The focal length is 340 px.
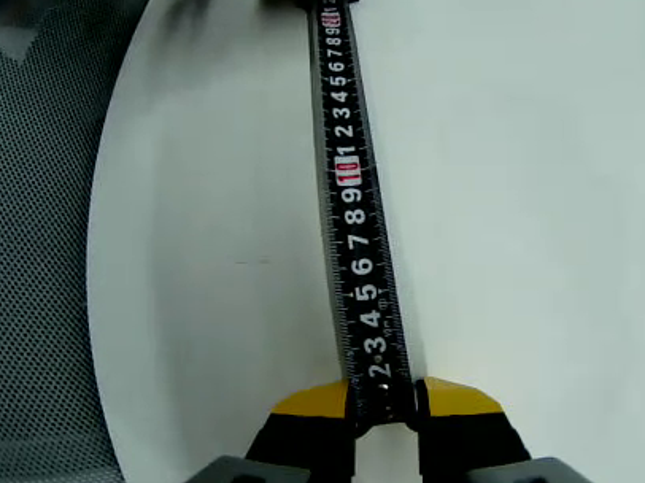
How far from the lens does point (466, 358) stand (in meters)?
0.123

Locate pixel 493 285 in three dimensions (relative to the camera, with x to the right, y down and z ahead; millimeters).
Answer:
(71, 19, 127)

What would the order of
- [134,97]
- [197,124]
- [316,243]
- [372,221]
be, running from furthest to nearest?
[134,97]
[197,124]
[316,243]
[372,221]

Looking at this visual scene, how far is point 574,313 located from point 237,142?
7.21 inches

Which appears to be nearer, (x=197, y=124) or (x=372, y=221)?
(x=372, y=221)

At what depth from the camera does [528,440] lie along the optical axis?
0.109m

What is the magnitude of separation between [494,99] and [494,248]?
0.256 ft

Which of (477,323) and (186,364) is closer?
(477,323)

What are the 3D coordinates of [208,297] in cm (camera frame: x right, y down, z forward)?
(-5.4, 2.7, 15.2)

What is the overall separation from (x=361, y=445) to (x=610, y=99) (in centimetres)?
22.8

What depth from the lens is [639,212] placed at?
0.114 m

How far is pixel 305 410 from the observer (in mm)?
88

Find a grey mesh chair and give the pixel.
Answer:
[7,261]

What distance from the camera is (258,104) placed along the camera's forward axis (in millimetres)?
168

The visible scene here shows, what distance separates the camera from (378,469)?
0.121 metres

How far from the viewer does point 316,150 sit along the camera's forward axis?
14.8cm

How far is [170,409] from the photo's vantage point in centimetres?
14.6

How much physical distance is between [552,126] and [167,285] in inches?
8.32
